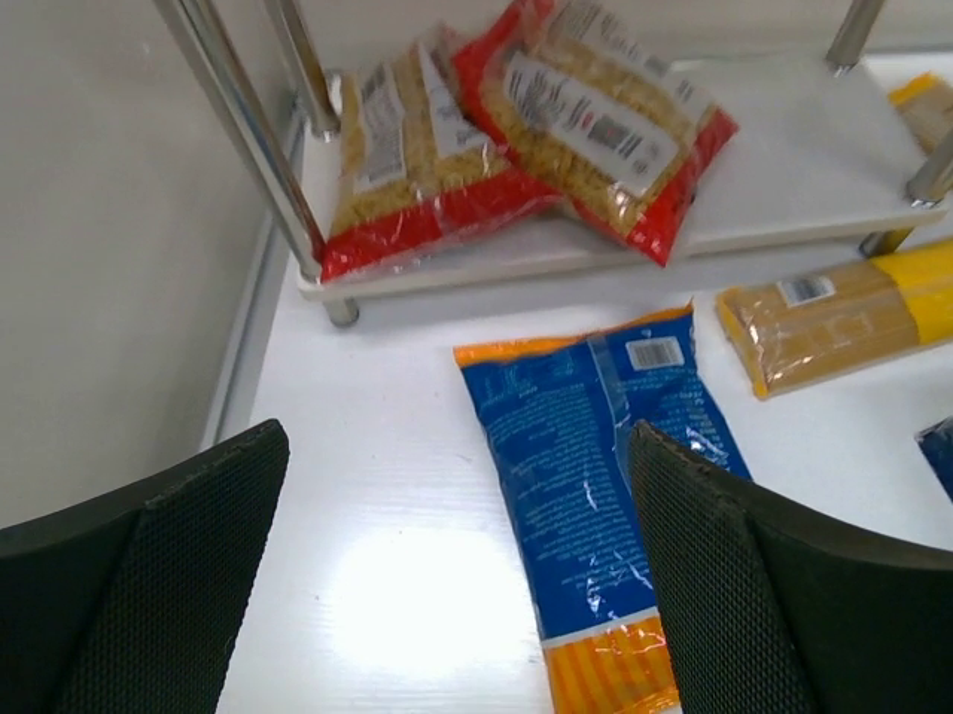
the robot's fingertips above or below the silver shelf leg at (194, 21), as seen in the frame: below
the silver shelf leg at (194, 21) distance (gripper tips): 23 cm
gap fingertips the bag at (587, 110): 32 cm
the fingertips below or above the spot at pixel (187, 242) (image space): below
